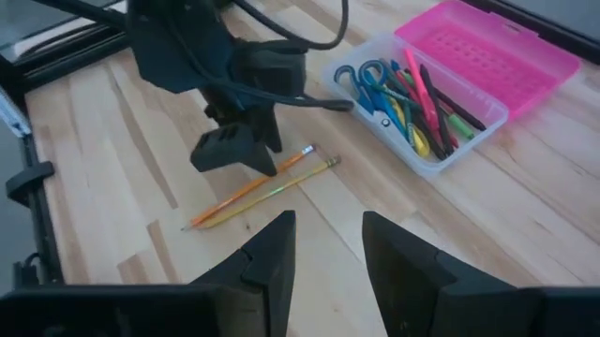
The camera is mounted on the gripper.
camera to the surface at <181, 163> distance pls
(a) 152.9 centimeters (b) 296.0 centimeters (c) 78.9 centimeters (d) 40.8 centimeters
(d)
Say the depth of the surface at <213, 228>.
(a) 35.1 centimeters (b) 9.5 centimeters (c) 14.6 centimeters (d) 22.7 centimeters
(a)
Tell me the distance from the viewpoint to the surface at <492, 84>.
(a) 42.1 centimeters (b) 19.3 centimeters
(a)
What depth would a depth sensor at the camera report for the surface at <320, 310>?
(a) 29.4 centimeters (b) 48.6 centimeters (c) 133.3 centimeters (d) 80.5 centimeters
(a)
